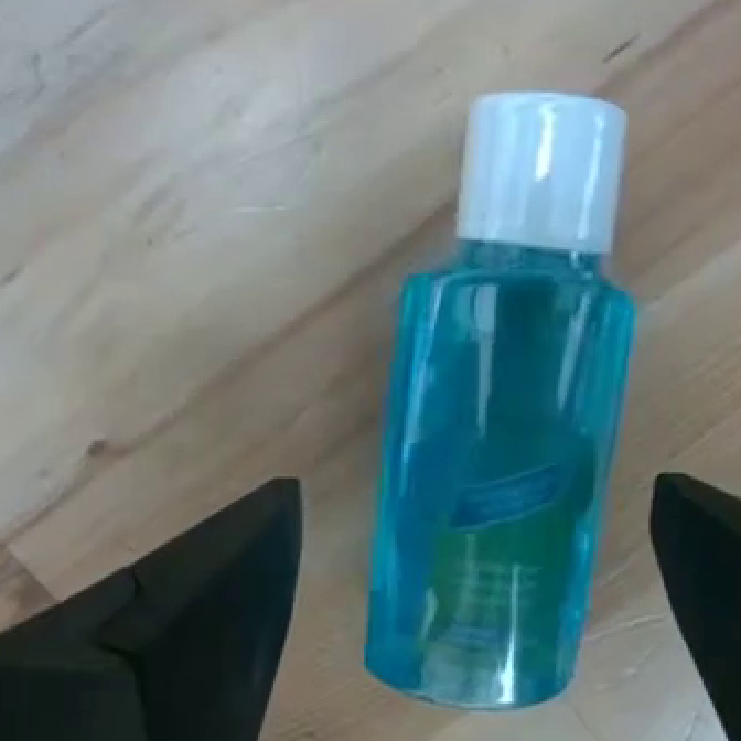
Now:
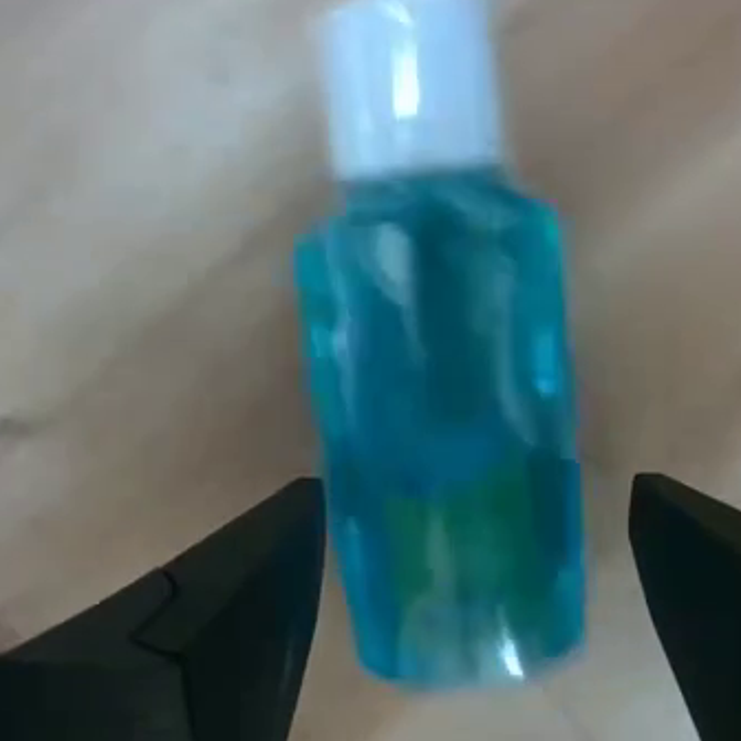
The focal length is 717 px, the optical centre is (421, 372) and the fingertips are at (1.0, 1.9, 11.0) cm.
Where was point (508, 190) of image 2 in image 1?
[601, 275]
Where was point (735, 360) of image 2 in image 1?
out of view
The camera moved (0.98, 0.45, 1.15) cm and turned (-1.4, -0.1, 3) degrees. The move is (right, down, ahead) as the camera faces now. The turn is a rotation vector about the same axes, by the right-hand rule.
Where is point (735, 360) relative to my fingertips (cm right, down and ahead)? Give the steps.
In image 1: out of view, so can't triangulate
Depth by eye ≈ 11.4 cm
Right of the camera = (x - centre x) · depth / focal length = (735 - 421) · 11.4 / 717 = 5.0 cm
Down from the camera = (y - centre y) · depth / focal length = (360 - 372) · 11.4 / 717 = -0.2 cm
From the fingertips = (right, down, depth) - fingertips = (5.0, -0.2, 11.4) - (1.0, 1.9, 11.0) = (4.0, -2.1, 0.4) cm
Would the fingertips close on that exact spot? no
